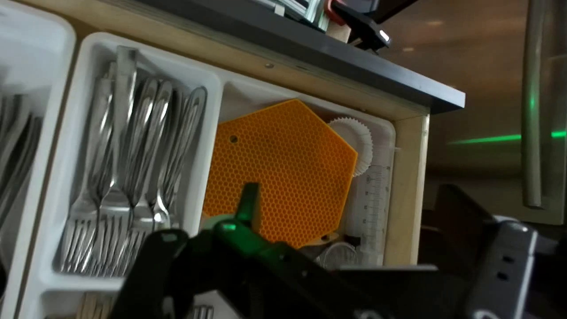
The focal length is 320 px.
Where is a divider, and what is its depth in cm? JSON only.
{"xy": [208, 146], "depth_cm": 32.6}
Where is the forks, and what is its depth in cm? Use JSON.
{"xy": [116, 204], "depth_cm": 30.0}
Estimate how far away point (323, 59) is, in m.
0.31
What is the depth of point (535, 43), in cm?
55.0
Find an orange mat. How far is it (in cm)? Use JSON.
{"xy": [283, 173], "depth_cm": 37.6}
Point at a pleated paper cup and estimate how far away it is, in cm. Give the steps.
Location: (363, 144)
Opposite edges: (344, 117), (368, 167)
Size in the image = √((368 - 344)² + (167 - 117)²) = 55 px
True size ≈ 7.0 cm
Distance from the camera = focal length × true size / size in the image = 320 × 7.0 / 55 = 40.7 cm
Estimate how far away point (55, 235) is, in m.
0.27
